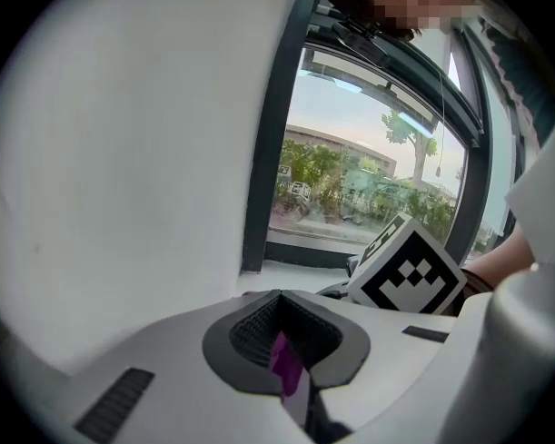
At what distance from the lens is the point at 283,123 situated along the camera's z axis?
0.192 metres

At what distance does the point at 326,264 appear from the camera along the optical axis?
327mm

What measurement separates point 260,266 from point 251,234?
0.242 feet

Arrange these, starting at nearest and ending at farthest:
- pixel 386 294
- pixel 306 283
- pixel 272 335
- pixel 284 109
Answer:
pixel 386 294
pixel 272 335
pixel 284 109
pixel 306 283

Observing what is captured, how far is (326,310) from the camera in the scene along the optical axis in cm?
6.9

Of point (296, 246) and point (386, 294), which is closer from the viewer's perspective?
point (386, 294)

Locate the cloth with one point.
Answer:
(284, 363)

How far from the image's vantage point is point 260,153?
0.207 meters

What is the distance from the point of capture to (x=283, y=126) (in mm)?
193

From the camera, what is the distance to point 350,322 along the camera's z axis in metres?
0.055

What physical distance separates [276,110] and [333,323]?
26.6cm

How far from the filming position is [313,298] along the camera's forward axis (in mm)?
88

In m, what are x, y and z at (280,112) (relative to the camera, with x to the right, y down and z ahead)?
(0.004, -0.177, 0.186)

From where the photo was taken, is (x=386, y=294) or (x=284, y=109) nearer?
(x=386, y=294)

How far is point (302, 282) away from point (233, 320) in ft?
0.776

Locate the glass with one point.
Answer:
(349, 183)

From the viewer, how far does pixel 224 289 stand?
0.570 ft

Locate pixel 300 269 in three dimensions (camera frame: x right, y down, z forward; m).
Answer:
(0.054, 0.113, 0.314)

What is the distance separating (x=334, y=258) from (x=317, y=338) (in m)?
0.287
